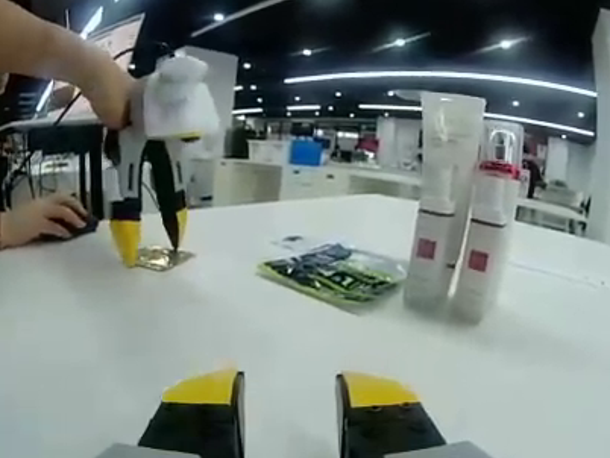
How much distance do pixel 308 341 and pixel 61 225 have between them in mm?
371

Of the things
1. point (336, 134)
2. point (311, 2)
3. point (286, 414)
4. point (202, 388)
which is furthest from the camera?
point (336, 134)

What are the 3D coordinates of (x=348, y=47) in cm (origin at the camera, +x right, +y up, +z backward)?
(69.0, 278.6, -434.4)

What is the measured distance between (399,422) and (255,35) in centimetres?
511.3

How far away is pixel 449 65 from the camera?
4114 mm

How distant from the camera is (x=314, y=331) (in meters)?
0.221

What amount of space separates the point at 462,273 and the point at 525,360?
0.297 feet

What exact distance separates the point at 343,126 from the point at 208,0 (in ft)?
10.039

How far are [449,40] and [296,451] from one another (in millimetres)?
4621

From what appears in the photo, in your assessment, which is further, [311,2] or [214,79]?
[214,79]

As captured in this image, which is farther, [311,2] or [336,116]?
[336,116]

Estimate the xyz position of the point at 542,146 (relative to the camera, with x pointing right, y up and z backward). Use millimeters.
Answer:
(3906, 1362, -4072)

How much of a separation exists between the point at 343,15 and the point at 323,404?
169.82 inches

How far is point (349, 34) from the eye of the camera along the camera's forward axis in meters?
3.905

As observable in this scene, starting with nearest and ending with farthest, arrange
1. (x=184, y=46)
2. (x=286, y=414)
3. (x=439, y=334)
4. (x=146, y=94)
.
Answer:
(x=286, y=414) < (x=439, y=334) < (x=146, y=94) < (x=184, y=46)

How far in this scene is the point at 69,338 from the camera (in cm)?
16.2

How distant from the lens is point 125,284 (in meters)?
0.257

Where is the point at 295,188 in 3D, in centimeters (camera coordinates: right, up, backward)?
(-9.3, 38.7, -306.4)

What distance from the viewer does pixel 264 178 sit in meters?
3.766

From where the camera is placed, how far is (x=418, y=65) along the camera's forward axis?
431.3 centimetres

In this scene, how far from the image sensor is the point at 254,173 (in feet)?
12.196

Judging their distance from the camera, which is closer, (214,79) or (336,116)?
(214,79)

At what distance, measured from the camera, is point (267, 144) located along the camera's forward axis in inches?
135.63
